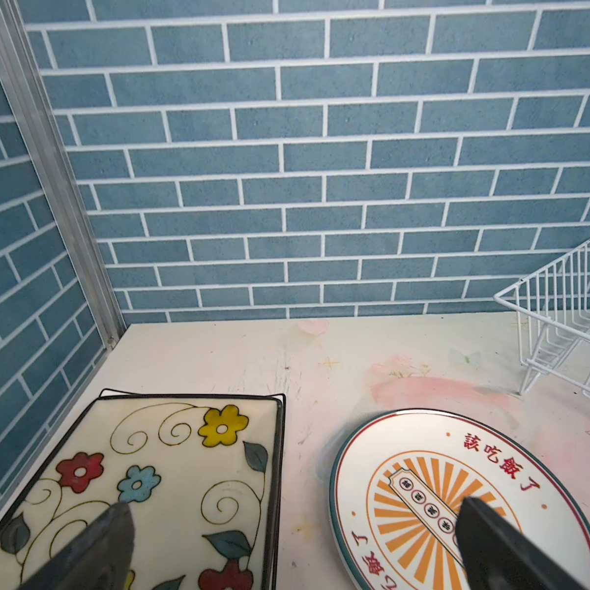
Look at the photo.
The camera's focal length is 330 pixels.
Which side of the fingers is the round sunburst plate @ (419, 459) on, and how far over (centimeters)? 13.3 centimeters to the right
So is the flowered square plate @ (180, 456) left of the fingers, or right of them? left
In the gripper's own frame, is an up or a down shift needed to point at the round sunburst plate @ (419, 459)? down
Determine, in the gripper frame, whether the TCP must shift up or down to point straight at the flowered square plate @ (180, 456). down
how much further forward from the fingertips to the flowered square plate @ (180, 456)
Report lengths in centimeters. around 17.2 centimeters
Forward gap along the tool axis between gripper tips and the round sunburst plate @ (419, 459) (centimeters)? around 18.3 centimeters
